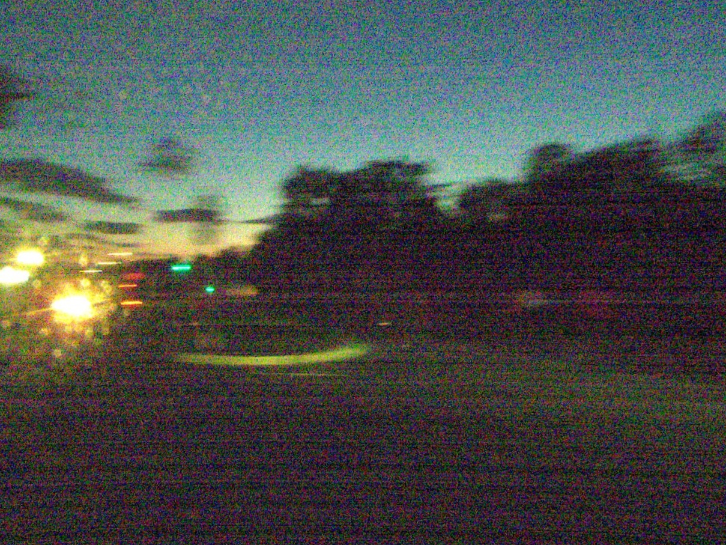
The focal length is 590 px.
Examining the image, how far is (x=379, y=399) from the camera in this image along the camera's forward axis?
8.17 metres

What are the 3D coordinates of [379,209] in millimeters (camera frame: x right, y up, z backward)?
(1098, 4351, -43634)

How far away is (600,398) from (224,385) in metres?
5.55

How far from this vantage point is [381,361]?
12460 mm

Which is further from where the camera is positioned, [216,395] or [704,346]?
[704,346]

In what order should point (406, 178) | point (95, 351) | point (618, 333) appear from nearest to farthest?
point (95, 351) < point (618, 333) < point (406, 178)

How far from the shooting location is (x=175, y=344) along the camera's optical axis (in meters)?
14.7

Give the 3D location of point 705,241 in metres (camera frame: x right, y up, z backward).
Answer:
(13.21, 1.10, -25.30)

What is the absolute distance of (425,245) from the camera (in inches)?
1682

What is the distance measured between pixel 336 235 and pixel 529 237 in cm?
2027

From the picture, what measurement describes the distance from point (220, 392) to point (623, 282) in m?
23.7

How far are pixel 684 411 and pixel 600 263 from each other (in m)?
22.0

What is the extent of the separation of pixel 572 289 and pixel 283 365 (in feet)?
73.8

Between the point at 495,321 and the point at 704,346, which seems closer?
the point at 704,346

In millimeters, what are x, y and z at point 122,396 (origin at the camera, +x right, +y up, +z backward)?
(-3456, -1716, -8058)

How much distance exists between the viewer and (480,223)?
6561 centimetres

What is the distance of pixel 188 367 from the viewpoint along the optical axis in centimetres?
1089

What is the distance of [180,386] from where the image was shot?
8931 millimetres

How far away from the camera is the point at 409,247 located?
1756 inches

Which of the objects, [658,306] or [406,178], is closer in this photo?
[658,306]

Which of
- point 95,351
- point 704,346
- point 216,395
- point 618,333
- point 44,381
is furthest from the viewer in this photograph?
point 618,333

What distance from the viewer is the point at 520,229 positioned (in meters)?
61.8

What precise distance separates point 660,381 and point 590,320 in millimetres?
14170
